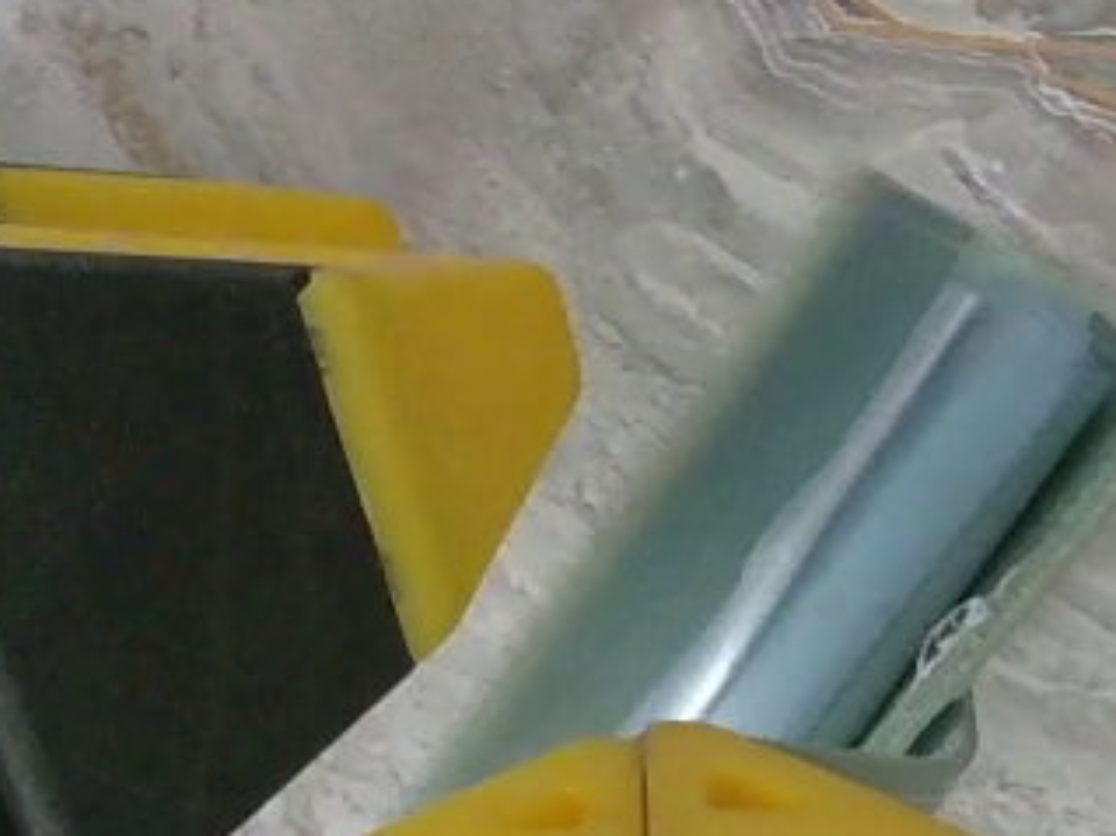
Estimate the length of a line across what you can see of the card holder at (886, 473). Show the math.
True span ≈ 6.0 cm
Edges: (655, 481), (959, 705)
Span in the image = √((959 - 655)² + (705 - 481)²) = 378 px
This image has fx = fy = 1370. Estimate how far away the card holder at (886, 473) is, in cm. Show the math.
Depth = focal length × true span / span in the image = 1370 × 6.0 / 378 = 21.7 cm
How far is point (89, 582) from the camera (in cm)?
10.5
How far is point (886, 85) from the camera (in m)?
0.220
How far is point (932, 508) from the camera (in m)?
0.201
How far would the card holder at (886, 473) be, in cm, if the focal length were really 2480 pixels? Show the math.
Depth = focal length × true span / span in the image = 2480 × 6.0 / 378 = 39.4 cm
